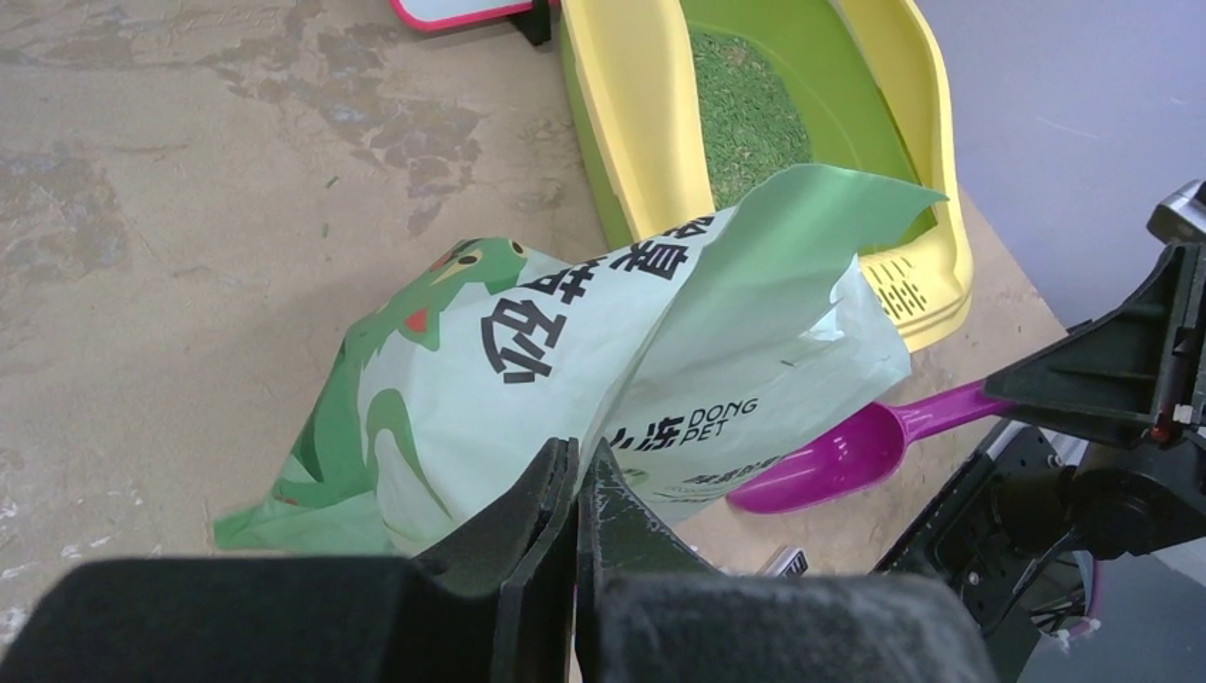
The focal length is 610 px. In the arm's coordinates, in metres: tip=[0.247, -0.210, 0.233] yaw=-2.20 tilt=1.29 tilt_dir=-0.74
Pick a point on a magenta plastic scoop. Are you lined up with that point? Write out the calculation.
Magenta plastic scoop: at (848, 461)
Going straight down, the gripper lands at: (443, 550)
Offset right in the picture ≈ 0.256 m
Offset up in the picture ≈ 0.066 m
Picture right, in the arm's axes = (cos(yaw), sin(yaw)) = (cos(-2.20), sin(-2.20)) = (-0.589, -0.808)
Picture up, in the arm's axes = (-sin(yaw), cos(yaw)) = (0.808, -0.589)
Move = offset right · picture right + offset up · picture up = 0.256 · (-0.589, -0.808) + 0.066 · (0.808, -0.589) = (-0.097, -0.246) m
Goal = tip + move = (0.247, -0.210) + (-0.097, -0.246) = (0.150, -0.456) m
Length of the move = √((-0.097)² + (-0.246)²) = 0.264 m
Lined up (within 0.02 m)? 0.264 ≥ 0.02, so no
